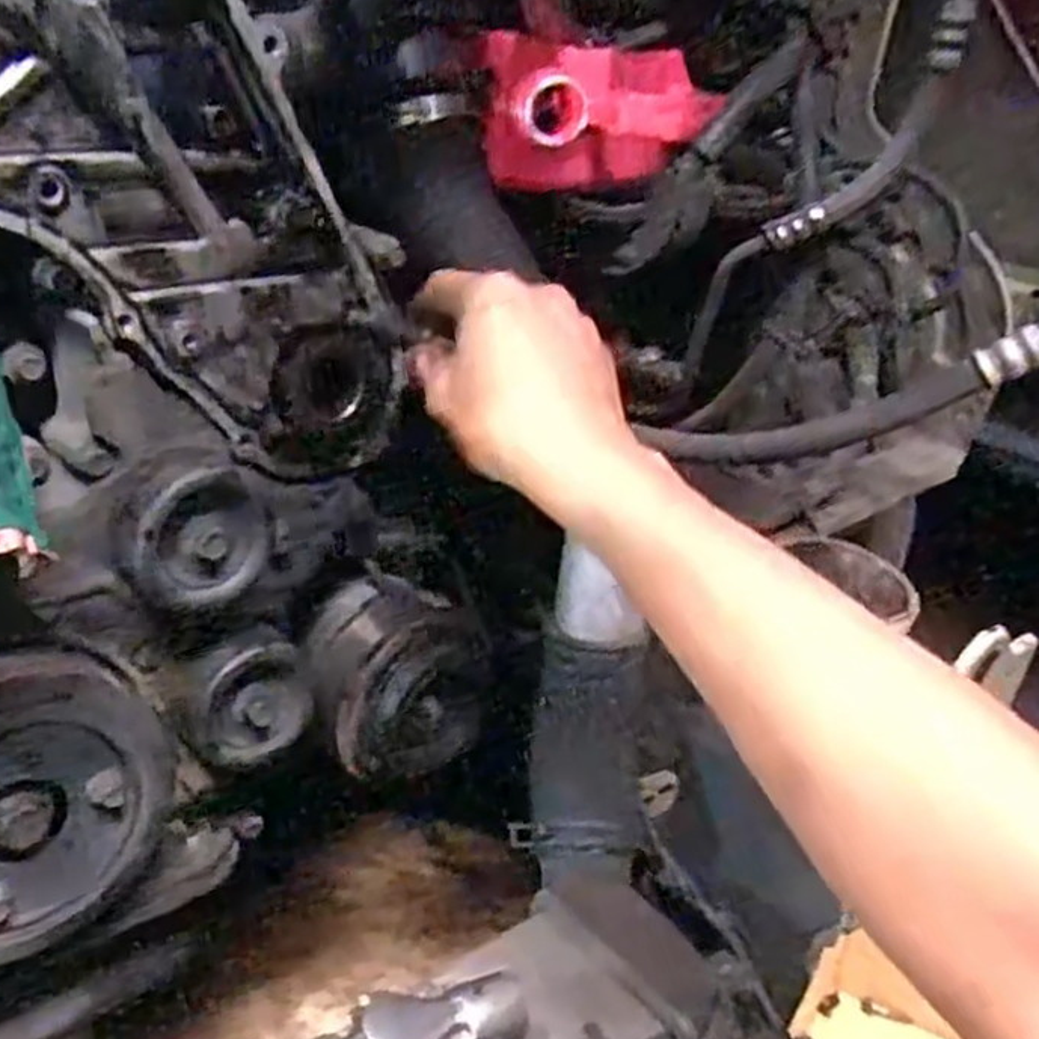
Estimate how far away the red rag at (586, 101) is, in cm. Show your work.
Endpoints: (487, 74), (725, 101)
Real size ≈ 13.7 cm
Size in the image = √((725 − 487)² + (101 − 74)²) = 240 px
Focal length ≈ 1070 px
Depth = focal length × real size / size in the image = 1070 × 13.7 / 240 = 61.1 cm
